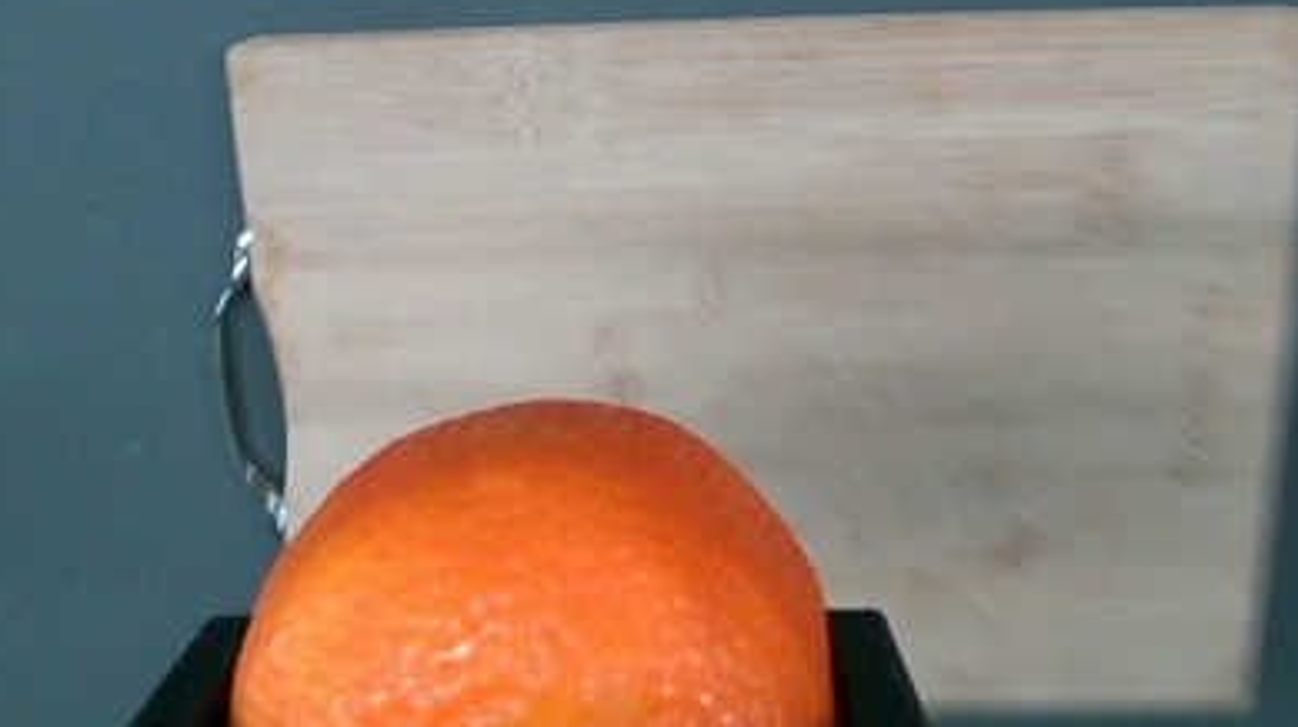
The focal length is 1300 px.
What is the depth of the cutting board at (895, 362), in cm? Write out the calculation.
Physical size ≈ 32.4 cm
Edges: (282, 370), (1290, 357)
Size in the image = √((1290 - 282)² + (370 - 357)²) = 1008 px
Distance = focal length · physical size / size in the image = 1300 · 32.4 / 1008 = 41.8 cm
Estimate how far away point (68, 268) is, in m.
0.435
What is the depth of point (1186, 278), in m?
0.400
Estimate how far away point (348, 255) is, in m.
0.416
